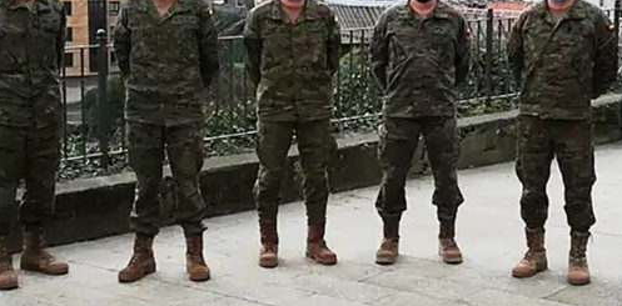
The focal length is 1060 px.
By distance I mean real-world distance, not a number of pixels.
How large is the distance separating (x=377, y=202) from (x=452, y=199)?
439 mm

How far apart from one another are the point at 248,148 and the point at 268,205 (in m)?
1.74

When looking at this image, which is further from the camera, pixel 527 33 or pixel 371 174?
pixel 371 174

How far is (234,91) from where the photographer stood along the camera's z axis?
7.54 metres

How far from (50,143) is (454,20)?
2291mm

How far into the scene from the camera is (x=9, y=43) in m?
5.40

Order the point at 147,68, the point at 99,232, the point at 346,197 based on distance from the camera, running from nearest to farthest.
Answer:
1. the point at 147,68
2. the point at 99,232
3. the point at 346,197

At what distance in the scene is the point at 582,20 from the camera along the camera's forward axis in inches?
214

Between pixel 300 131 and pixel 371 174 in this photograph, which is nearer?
pixel 300 131

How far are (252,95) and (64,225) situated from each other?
6.16ft

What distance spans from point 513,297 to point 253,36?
6.67 ft

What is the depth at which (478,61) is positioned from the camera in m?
9.62

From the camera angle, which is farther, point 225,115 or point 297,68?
point 225,115

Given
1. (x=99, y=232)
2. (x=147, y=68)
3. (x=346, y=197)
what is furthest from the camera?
(x=346, y=197)

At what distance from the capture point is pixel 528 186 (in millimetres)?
5656

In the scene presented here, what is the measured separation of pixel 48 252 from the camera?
19.7ft

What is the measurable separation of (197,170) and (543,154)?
185 cm

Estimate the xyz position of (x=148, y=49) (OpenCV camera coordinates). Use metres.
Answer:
(-0.85, -0.55, 5.56)

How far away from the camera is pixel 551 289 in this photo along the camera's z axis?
17.7 ft

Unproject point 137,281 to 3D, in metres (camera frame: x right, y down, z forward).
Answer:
(-0.92, 0.68, 5.63)

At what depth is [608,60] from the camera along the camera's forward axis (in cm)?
552

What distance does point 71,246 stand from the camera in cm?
638

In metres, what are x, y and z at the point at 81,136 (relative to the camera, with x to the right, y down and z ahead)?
(-1.49, -0.11, 6.91)
